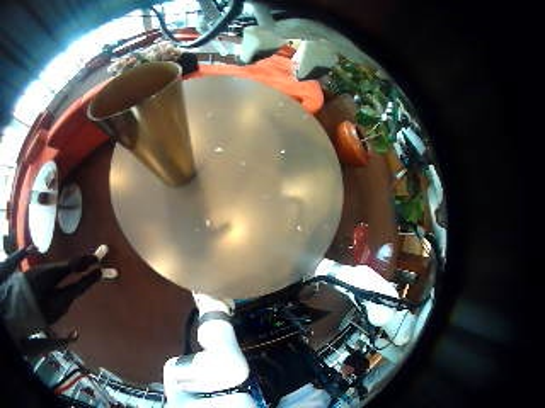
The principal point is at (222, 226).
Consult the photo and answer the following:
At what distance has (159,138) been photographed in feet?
0.415

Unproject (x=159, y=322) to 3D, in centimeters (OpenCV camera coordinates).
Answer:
(-66.3, 103.2, 107.6)

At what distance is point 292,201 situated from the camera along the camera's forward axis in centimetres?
37.6

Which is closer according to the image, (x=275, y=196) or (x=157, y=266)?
(x=157, y=266)

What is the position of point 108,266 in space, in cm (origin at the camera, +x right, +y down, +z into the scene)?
(-117.9, 41.6, 101.8)

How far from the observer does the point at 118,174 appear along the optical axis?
11.95 inches

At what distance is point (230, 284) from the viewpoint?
0.360 m

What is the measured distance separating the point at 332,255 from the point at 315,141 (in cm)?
160.9

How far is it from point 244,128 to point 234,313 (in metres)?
0.680

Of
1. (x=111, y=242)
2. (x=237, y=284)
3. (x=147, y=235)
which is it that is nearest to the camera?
(x=147, y=235)

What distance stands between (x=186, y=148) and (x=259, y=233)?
0.946 ft

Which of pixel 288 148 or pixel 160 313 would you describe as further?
pixel 160 313

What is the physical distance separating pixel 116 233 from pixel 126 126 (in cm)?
135.0

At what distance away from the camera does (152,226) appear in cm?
32.6

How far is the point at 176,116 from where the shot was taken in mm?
120

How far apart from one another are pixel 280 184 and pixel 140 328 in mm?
1846

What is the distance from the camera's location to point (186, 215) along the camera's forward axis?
0.337 meters

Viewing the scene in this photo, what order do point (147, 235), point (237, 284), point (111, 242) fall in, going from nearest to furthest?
1. point (147, 235)
2. point (237, 284)
3. point (111, 242)

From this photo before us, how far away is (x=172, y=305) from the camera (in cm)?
109.9

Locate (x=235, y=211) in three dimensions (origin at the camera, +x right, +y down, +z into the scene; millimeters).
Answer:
(41, -42, 354)

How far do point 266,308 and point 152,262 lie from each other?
0.456 m

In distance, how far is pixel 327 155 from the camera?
15.62 inches
